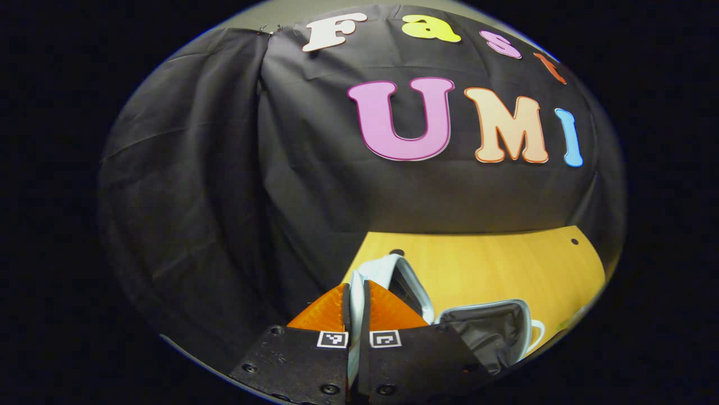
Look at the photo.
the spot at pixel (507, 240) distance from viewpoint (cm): 49.4
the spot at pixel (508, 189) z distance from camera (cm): 45.7
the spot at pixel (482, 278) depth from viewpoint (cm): 38.6
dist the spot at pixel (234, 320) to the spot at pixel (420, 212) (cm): 83.1
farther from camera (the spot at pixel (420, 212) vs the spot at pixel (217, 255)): spot at pixel (420, 212)
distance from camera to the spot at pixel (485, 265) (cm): 42.8
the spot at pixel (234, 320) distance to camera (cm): 39.6
